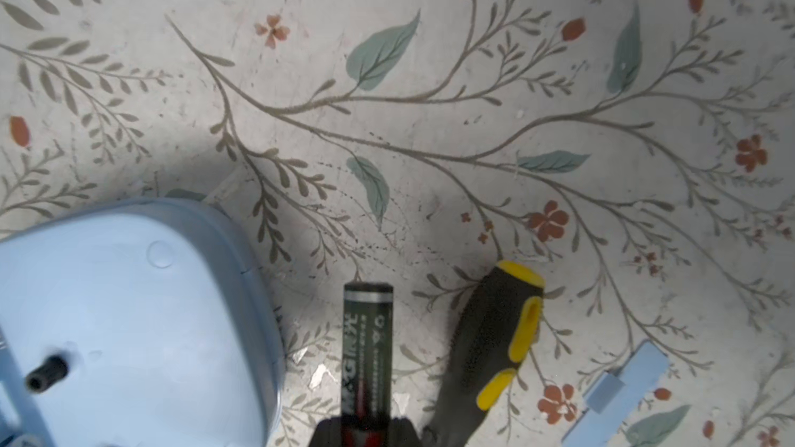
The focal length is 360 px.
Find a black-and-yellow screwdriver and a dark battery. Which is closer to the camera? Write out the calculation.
Black-and-yellow screwdriver: pixel (487, 364), depth ≈ 12.6 cm
Dark battery: pixel (366, 353), depth ≈ 9.2 cm
Depths: 9.2 < 12.6
Closer: dark battery
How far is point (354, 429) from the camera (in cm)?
9.1
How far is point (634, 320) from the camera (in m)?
0.156
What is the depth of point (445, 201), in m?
0.141
